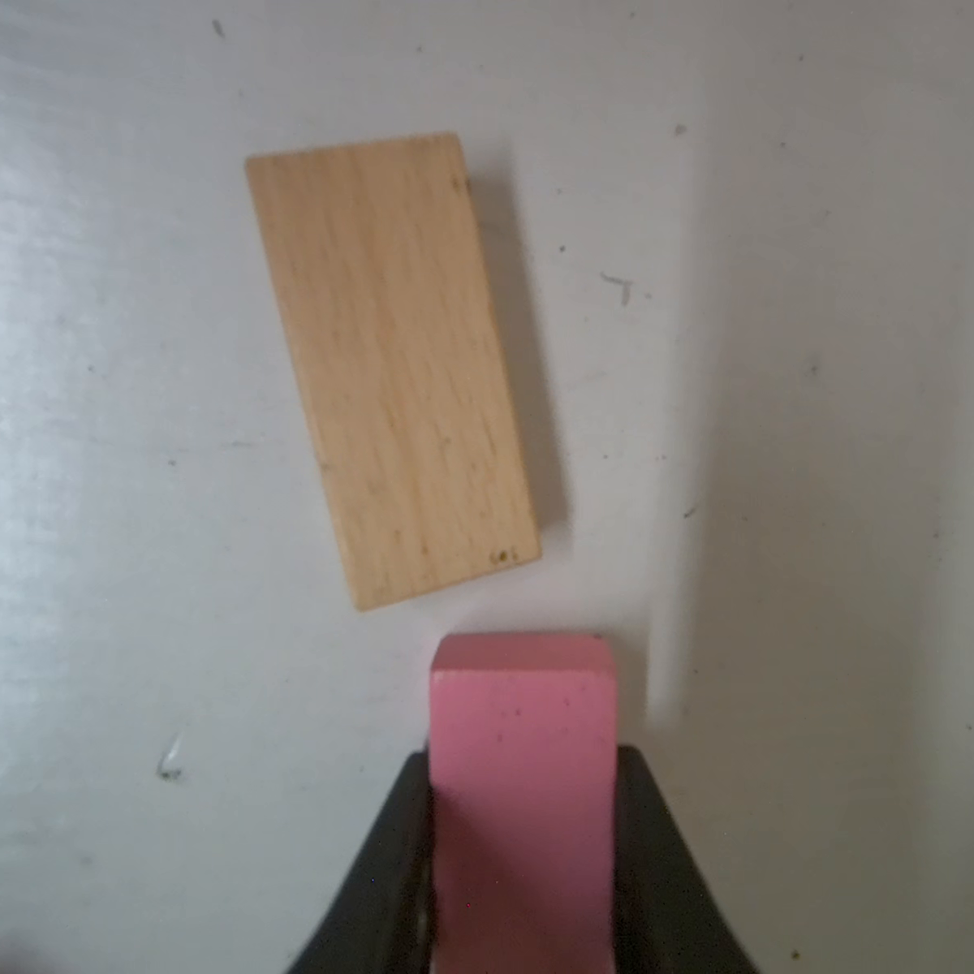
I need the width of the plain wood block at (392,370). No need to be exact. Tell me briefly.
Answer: 3 centimeters or so.
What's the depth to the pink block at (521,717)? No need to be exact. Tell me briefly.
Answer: 8 centimeters.
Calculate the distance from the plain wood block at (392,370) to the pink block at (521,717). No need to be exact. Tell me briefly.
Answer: Straight line: 5 centimeters.
